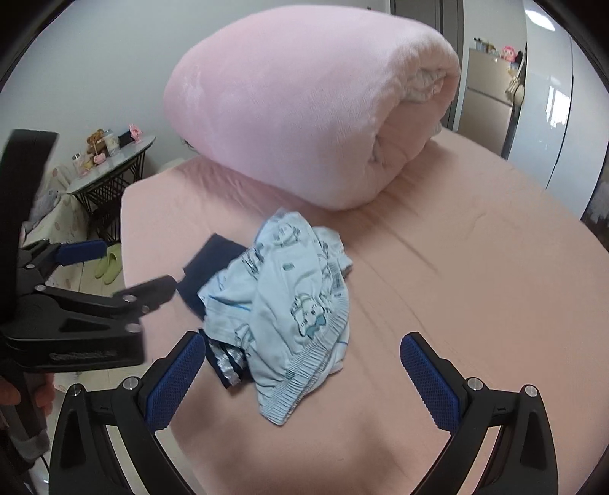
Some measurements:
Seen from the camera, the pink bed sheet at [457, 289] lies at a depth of 27.0cm.
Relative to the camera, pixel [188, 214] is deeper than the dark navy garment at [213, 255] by 9.8cm.
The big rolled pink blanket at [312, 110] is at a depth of 22.8cm.
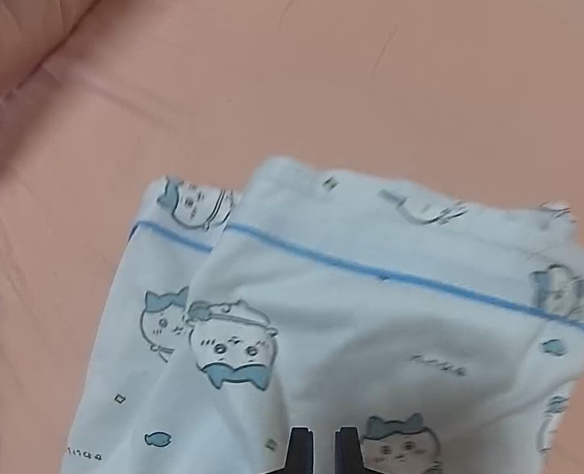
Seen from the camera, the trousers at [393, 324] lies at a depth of 13.8cm.
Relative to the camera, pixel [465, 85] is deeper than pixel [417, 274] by 5.5cm.
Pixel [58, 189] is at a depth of 21.0cm.
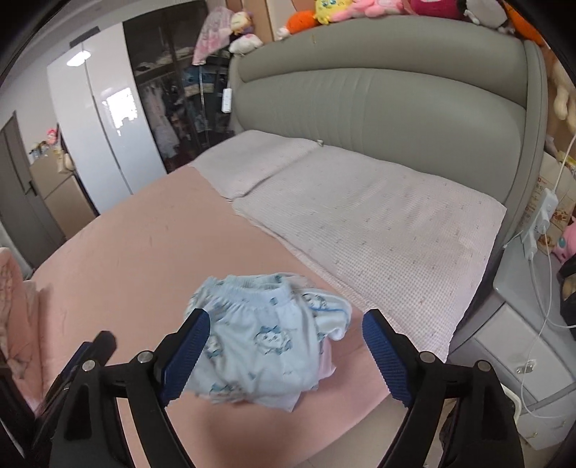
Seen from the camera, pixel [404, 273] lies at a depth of 32.4cm.
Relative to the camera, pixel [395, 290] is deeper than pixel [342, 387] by 4.8cm.
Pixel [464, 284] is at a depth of 28.1cm.
